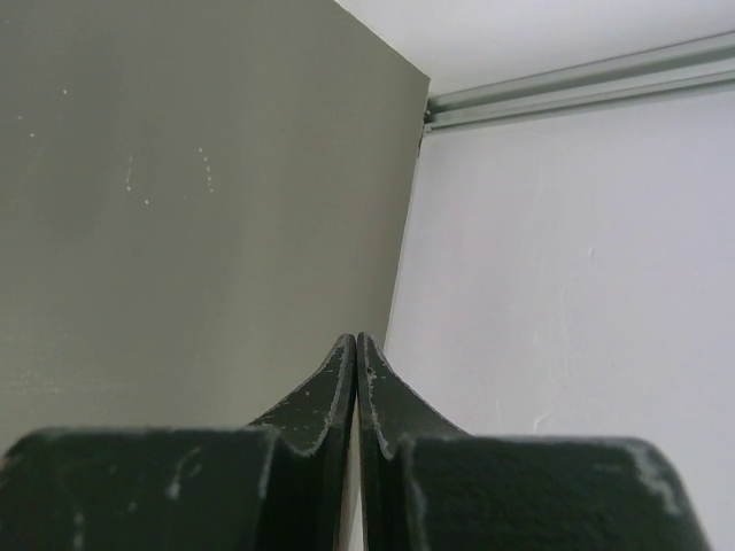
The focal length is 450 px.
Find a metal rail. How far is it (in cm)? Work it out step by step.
Location: (574, 86)
Endpoints: (577, 65), (585, 105)
Apparent span = sqrt((585 - 577)^2 + (105 - 65)^2) = 41 px
Real span ≈ 3.4 cm
Depth = focal length * real span / apparent span = 450 * 3.4 / 41 = 37.3 cm
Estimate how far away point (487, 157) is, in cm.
46.0
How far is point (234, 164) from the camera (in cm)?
30.6
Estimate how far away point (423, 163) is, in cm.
50.3
